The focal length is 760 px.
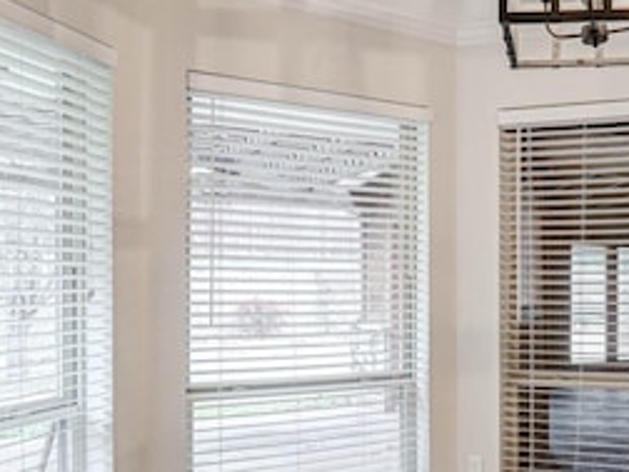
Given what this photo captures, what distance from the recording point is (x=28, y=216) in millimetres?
2898

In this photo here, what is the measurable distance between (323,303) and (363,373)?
413 mm

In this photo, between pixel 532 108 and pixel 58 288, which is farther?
pixel 532 108

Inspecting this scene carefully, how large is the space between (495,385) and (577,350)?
0.46 metres

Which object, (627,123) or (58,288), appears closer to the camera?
(58,288)

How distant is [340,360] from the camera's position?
371 centimetres

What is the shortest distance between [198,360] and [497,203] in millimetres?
1661

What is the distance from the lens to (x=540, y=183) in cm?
381

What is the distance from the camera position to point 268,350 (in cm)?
357

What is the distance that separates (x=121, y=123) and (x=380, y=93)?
4.05 feet

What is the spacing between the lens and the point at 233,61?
355 centimetres

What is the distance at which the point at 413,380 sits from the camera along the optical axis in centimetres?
385

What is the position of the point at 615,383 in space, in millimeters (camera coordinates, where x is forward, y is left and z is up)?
(3593, -1520, -744)

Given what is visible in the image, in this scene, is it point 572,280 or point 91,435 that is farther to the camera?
point 572,280

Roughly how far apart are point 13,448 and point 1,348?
37 centimetres

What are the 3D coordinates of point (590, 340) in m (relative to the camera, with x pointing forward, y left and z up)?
(3.67, -1.41, -0.54)

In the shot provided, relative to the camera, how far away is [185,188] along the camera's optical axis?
3444 mm

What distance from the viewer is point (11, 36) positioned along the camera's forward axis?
2.86m

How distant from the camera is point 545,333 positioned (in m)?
3.79

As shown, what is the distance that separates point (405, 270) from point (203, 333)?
3.45ft

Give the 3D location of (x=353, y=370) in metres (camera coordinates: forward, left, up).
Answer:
(3.74, -0.21, -0.67)
